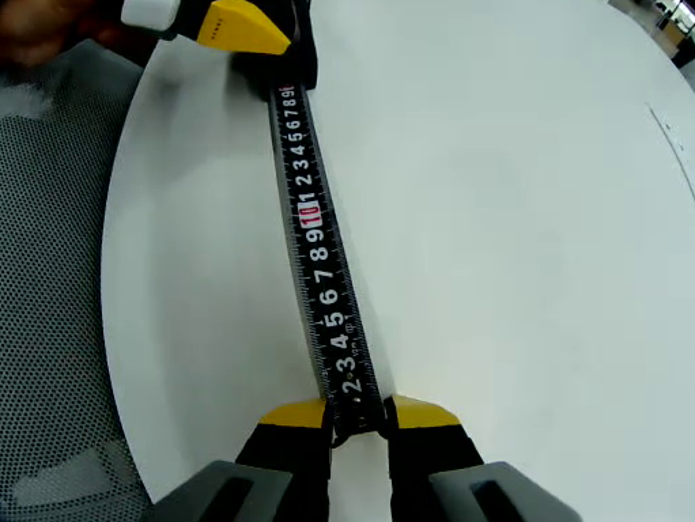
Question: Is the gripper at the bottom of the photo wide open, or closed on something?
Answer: Closed on something

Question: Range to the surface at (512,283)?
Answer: ~5.3 inches

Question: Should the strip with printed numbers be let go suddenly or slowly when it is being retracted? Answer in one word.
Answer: Slowly

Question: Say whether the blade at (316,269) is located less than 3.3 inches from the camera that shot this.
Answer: No

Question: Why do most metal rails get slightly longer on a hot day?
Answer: Metal expands when heated

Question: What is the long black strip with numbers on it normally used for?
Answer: Measuring lengths

